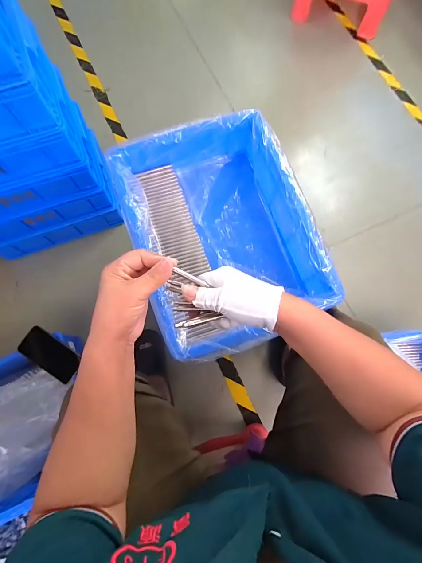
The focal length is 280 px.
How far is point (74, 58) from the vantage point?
106.0cm

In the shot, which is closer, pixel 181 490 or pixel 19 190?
pixel 181 490

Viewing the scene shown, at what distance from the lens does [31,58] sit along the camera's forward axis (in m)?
0.478

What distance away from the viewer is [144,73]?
1.018m

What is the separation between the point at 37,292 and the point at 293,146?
997 millimetres

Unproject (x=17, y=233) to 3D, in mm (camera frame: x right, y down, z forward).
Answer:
(-536, -133, 778)

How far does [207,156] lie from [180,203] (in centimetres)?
12.9

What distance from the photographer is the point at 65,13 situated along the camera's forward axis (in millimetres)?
1127

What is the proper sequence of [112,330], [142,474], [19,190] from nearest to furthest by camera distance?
[112,330], [142,474], [19,190]

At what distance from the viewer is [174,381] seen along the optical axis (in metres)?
0.790

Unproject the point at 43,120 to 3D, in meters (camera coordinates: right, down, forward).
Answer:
(-0.308, -0.295, 0.514)

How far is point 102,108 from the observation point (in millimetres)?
1002

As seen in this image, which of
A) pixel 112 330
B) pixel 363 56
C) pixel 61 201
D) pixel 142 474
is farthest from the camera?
pixel 363 56

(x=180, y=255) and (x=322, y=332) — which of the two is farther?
(x=180, y=255)

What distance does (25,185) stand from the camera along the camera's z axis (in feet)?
2.137

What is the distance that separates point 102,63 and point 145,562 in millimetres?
1296

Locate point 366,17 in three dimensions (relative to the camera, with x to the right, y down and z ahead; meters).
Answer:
(0.575, -0.975, 1.034)

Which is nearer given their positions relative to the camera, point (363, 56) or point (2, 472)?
point (2, 472)

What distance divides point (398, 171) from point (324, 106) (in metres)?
0.366

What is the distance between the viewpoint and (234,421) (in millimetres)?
789

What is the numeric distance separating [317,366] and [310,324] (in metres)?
0.059

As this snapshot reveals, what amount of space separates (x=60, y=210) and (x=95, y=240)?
0.519 ft

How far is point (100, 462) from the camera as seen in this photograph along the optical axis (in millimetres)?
305
